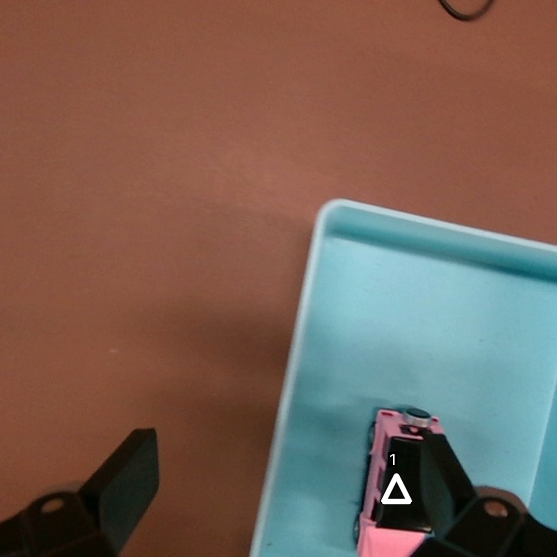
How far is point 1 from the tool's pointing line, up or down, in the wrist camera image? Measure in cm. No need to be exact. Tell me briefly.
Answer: Looks like 10 centimeters down.
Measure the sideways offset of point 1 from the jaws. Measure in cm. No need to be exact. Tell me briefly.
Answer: 6 centimeters right to line up with point 1.
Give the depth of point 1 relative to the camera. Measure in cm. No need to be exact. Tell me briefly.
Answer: 31 centimeters from the camera.
